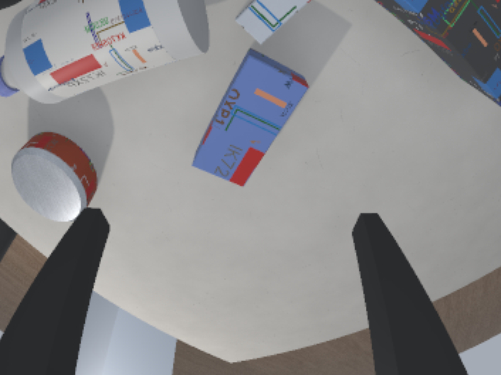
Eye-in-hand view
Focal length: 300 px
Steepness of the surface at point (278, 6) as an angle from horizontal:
0 deg
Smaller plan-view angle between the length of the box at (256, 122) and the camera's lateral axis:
62 deg
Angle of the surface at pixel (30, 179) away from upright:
90 deg
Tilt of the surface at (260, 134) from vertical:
90 deg
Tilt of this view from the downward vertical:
39 deg
